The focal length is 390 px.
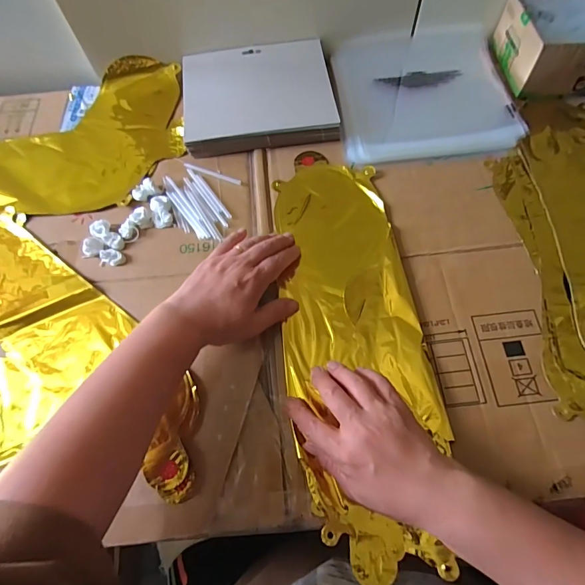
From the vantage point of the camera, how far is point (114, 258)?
1.427 ft

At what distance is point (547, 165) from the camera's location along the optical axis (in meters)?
0.471

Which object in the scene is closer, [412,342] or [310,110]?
[412,342]

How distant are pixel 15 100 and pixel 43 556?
61.9cm

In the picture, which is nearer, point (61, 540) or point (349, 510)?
point (61, 540)

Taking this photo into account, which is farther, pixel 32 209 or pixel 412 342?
pixel 32 209

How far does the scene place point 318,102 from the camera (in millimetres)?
513

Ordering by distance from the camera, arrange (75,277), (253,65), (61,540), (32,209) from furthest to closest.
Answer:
(253,65) > (32,209) > (75,277) > (61,540)

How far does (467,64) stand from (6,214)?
631 millimetres

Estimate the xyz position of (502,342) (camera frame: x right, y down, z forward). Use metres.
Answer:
(0.210, 0.050, 0.388)

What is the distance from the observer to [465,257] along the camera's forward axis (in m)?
0.428

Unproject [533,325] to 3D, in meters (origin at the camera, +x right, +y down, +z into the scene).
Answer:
(0.243, 0.033, 0.393)

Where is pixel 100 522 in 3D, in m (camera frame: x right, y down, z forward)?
(-0.131, 0.157, 0.265)

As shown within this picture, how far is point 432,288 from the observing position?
413mm

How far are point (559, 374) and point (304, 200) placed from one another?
1.048ft

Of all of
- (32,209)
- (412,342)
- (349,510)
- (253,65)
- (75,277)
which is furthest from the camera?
(253,65)

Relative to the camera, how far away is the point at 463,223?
446mm

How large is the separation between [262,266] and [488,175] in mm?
306

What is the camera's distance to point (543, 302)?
0.402 metres

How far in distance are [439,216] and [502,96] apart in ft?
0.696

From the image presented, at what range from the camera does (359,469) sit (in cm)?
30.2

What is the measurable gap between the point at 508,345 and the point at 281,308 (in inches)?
9.04

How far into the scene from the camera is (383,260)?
1.375 feet
